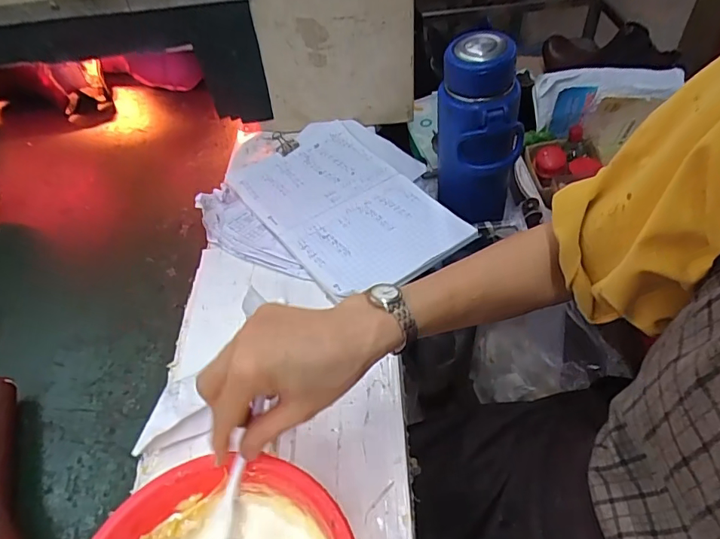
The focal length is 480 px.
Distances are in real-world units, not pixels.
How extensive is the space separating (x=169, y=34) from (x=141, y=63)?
367 mm

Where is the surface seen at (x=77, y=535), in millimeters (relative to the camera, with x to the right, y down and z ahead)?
(-256, 241, 431)

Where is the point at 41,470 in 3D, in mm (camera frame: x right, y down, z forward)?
(-317, 200, 473)

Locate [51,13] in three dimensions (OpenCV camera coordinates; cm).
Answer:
(-41.8, -34.8, 64.4)

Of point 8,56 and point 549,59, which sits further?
point 549,59

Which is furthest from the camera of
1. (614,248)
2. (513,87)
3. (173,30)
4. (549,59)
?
(549,59)

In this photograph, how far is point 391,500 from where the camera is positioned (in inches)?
15.99

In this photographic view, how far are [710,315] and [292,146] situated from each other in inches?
24.22

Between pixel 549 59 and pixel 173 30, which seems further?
pixel 549 59

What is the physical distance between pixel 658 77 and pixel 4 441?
1.004m

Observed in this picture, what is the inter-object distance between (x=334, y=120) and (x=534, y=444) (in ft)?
1.796

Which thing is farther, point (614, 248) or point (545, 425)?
point (545, 425)

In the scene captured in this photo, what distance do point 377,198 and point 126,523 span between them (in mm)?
458

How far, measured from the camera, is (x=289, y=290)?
57.0 cm

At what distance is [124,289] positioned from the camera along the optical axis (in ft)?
2.063

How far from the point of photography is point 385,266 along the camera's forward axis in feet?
1.867

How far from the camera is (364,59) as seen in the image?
0.694 m

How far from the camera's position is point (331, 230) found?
2.005ft

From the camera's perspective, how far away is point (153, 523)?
0.360 meters

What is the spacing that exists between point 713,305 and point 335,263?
1.317 ft

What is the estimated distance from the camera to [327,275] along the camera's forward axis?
0.562 m

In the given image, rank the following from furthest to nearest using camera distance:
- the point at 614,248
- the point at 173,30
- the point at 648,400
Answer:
the point at 173,30, the point at 614,248, the point at 648,400

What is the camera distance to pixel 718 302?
22.3cm
